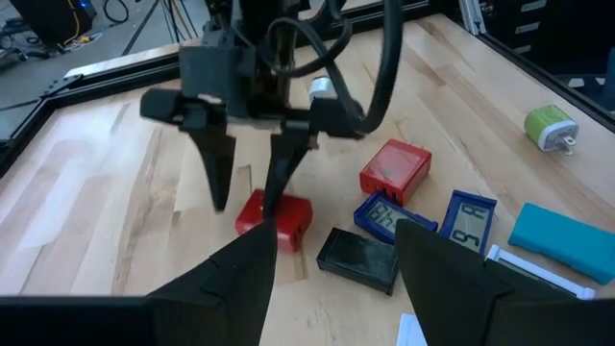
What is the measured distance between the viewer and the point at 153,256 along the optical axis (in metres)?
0.30

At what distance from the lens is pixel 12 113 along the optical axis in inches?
104.69

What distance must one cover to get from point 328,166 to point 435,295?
263 millimetres

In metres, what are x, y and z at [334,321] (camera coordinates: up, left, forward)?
(-0.106, -0.018, 0.227)

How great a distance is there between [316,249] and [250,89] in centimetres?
14.4

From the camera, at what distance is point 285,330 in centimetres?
22.9

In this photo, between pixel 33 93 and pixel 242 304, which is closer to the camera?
pixel 242 304

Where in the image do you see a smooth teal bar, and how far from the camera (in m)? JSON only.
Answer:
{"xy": [564, 239], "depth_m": 0.224}

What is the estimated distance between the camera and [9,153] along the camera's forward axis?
0.46 metres

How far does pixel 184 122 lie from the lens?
0.27 meters

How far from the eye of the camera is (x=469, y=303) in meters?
0.07

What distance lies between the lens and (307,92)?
1.477 ft

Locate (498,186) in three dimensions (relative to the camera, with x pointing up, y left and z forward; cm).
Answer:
(-1.0, -17.1, 28.2)

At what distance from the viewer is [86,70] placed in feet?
2.09

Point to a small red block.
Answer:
(280,217)

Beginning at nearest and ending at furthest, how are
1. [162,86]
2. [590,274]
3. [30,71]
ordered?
[590,274] < [162,86] < [30,71]

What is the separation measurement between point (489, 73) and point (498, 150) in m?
0.15

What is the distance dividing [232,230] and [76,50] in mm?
4405

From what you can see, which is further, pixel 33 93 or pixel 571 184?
pixel 33 93
